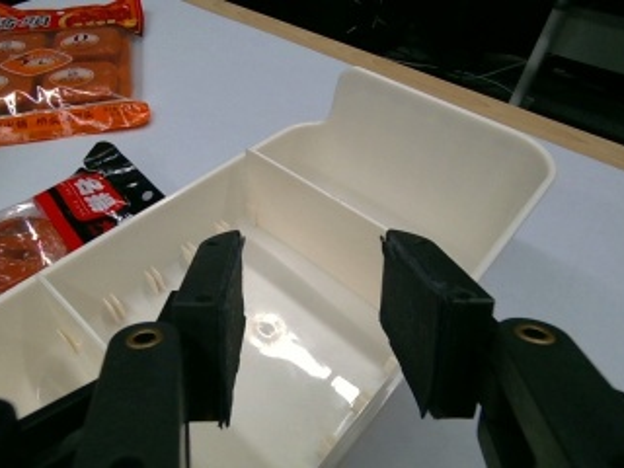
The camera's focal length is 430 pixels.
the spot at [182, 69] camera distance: 40.9 centimeters
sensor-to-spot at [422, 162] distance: 24.4 centimeters
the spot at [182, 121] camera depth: 34.8 centimeters
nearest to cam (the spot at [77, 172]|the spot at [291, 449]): the spot at [291, 449]
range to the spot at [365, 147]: 26.1 centimeters
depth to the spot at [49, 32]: 41.8 centimeters
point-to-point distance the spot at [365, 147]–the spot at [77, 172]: 19.7 centimeters
